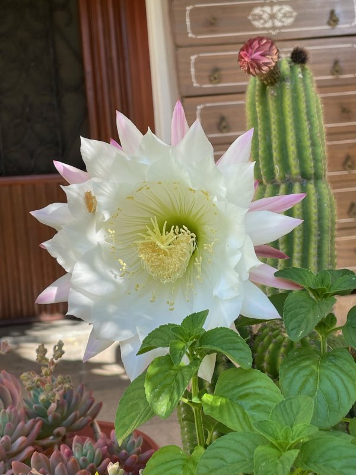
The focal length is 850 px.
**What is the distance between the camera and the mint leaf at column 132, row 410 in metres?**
0.440

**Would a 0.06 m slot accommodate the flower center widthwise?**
yes

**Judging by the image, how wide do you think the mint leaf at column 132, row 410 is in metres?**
0.019

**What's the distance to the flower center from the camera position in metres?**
0.485

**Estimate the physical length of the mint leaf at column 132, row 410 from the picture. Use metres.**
0.038

